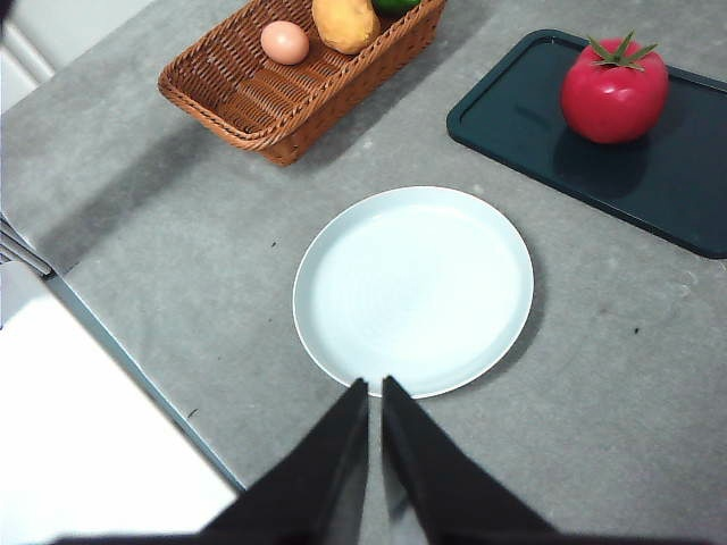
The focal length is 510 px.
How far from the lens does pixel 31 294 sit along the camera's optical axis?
0.499 metres

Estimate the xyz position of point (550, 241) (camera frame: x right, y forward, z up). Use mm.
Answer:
(140, 403, 23)

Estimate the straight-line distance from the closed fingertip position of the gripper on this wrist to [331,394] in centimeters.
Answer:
26.4

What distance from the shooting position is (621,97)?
380 mm

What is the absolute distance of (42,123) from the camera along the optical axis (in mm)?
651

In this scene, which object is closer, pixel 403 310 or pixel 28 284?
pixel 403 310

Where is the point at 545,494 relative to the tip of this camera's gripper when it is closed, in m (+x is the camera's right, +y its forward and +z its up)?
(0.105, 0.191, -0.107)

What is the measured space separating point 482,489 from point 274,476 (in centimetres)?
3.1

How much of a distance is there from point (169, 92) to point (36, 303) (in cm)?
24.3

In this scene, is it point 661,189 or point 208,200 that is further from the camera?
point 208,200

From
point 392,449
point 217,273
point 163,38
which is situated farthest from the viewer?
point 163,38

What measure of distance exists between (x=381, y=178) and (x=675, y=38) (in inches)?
12.11

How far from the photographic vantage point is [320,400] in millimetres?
377

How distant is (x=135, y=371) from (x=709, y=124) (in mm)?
516

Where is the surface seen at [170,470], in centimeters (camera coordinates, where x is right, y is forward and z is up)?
(-14.8, 37.7, -14.7)

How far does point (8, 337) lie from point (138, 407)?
0.171 metres

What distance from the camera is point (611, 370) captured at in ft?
1.124

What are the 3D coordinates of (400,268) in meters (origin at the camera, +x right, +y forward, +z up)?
(0.023, 0.415, 0.002)

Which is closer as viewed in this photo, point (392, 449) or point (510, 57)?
point (392, 449)

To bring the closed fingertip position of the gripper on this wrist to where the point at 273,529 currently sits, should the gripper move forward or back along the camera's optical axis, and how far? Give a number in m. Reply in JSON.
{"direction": "back", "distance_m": 0.057}

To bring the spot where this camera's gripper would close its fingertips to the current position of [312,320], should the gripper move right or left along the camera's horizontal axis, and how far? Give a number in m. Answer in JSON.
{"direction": "left", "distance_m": 0.048}

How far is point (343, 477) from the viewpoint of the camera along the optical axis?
0.271ft

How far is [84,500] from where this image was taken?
38.0 cm

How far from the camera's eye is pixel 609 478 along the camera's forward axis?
31.1 centimetres

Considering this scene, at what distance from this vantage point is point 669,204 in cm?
39.0

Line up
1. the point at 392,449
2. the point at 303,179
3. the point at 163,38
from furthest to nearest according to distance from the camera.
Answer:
the point at 163,38
the point at 303,179
the point at 392,449

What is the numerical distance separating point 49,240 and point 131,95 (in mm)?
215
